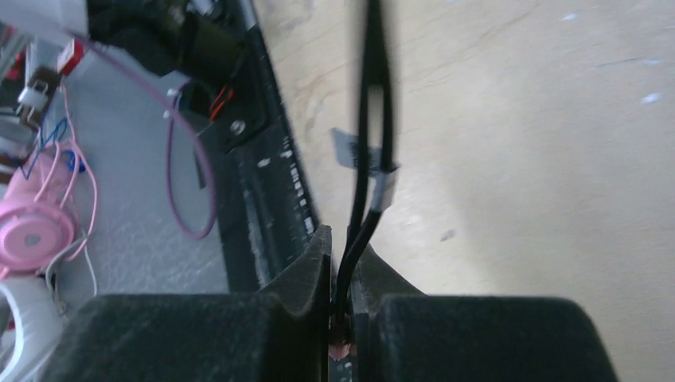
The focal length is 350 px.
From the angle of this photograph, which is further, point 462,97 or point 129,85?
point 129,85

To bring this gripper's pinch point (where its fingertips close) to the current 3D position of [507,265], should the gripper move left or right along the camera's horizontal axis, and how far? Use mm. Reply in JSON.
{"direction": "right", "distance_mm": 105}

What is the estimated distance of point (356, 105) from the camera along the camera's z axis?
30.0 centimetres

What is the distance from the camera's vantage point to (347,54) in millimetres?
313

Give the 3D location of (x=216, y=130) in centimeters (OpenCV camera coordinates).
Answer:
(-14.3, -7.4, 38.5)

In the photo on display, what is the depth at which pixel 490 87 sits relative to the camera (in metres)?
0.240

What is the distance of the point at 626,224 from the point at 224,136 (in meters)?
0.348

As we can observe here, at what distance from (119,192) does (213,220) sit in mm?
222

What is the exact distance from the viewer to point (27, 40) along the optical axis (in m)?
1.003

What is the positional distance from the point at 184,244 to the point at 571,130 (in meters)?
0.377

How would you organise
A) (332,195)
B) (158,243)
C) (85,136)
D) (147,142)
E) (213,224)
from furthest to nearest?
(85,136), (147,142), (158,243), (213,224), (332,195)

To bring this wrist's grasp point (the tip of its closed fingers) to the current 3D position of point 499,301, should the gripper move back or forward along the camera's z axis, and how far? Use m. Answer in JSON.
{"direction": "back", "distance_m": 0.117}

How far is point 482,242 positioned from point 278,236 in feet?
0.579

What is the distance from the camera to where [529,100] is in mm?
225

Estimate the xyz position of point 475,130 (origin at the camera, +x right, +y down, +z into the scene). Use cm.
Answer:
(9.2, -4.7, 24.1)

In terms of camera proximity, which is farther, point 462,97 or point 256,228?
point 256,228

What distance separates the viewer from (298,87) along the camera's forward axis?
34.0 cm

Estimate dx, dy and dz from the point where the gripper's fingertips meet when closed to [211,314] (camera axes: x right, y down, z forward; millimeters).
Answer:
(-11, -4, -117)

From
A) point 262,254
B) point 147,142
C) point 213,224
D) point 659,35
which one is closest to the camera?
point 659,35

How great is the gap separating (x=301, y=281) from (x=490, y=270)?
17.5 centimetres

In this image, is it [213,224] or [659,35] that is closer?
[659,35]

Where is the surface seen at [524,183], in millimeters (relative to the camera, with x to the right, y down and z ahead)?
(115, -8, 219)

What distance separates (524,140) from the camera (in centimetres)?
22.3

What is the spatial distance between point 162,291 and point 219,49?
0.276 metres

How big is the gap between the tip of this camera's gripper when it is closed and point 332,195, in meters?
0.150

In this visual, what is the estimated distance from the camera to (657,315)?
17.6 cm

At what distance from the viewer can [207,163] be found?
0.385 metres
